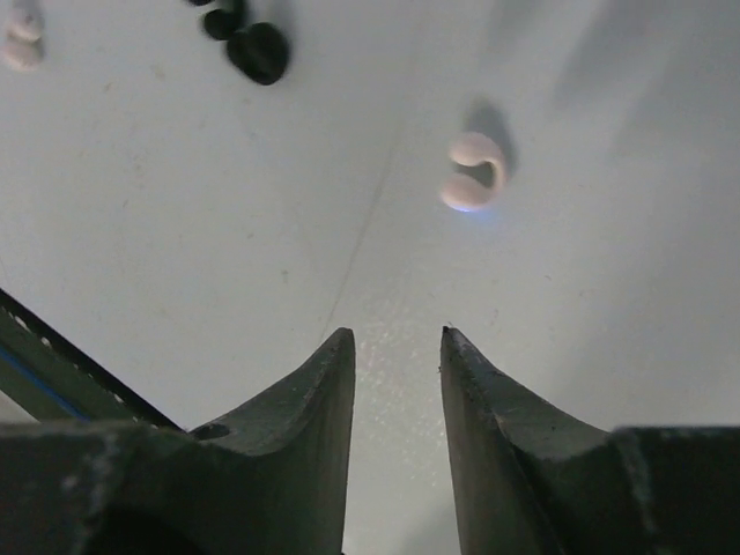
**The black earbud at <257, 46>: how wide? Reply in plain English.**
2.3 cm, roughly.

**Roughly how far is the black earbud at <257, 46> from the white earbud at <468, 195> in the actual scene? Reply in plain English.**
Roughly 9.8 cm.

